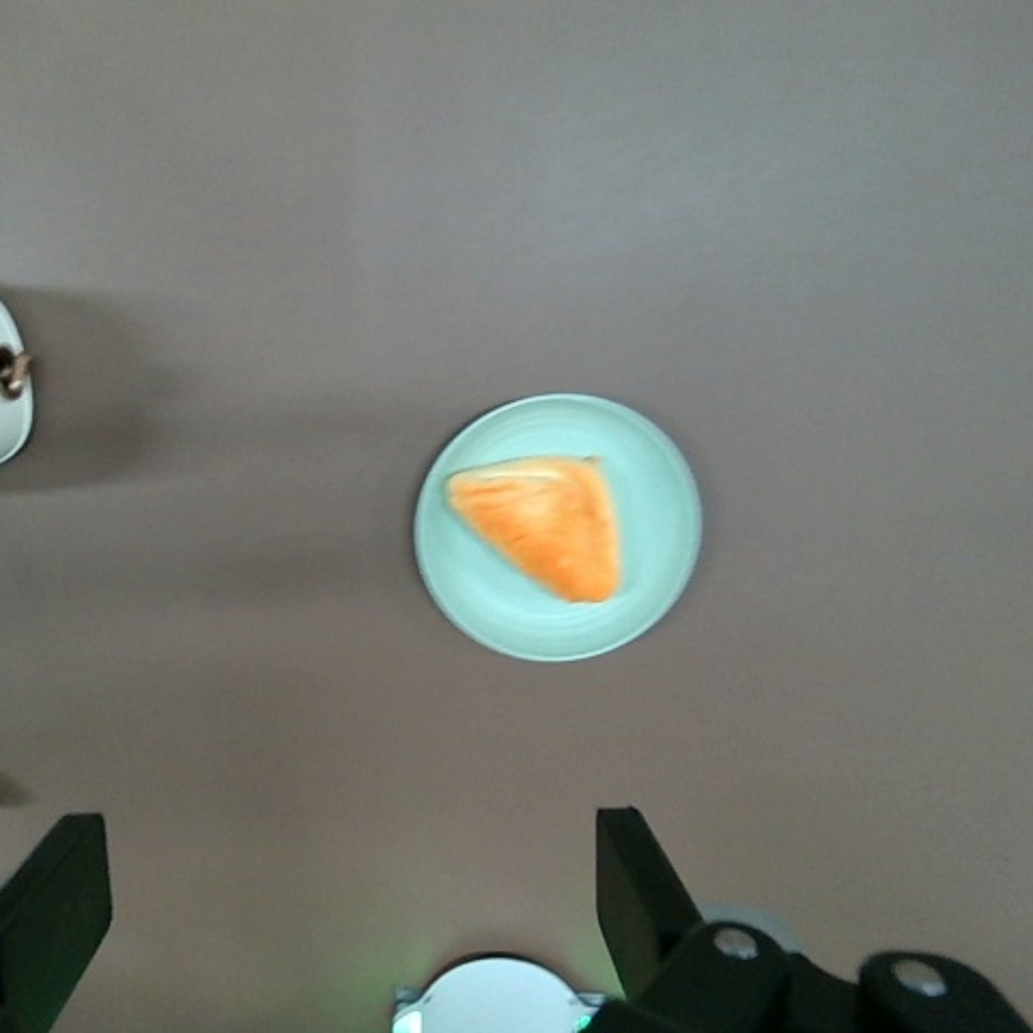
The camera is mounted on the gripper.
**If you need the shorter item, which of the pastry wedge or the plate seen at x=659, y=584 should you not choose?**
The plate

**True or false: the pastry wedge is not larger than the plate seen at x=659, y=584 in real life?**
True

